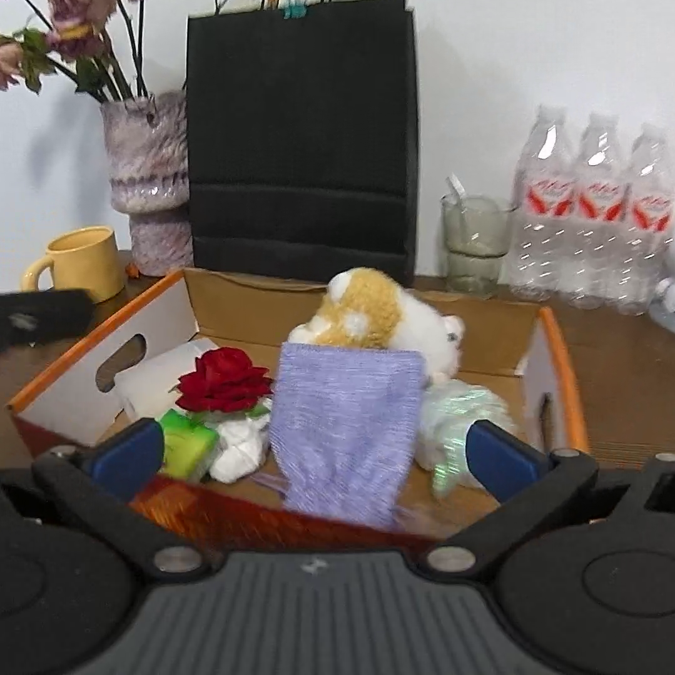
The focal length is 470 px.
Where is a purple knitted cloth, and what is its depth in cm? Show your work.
Location: (345, 416)
Opposite edges: (271, 421), (414, 442)
Size in the image = √((414 - 271)² + (442 - 421)²) = 145 px
Physical size ≈ 8.9 cm
Depth = focal length · physical size / size in the image = 470 · 8.9 / 145 = 28.8 cm
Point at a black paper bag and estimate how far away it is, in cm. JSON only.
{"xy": [303, 111], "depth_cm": 44.5}
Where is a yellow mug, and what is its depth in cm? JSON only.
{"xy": [84, 258], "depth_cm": 51.4}
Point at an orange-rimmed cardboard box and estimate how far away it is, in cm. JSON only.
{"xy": [515, 351], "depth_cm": 36.9}
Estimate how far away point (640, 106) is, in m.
0.406
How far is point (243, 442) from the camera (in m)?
0.287
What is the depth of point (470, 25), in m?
0.439
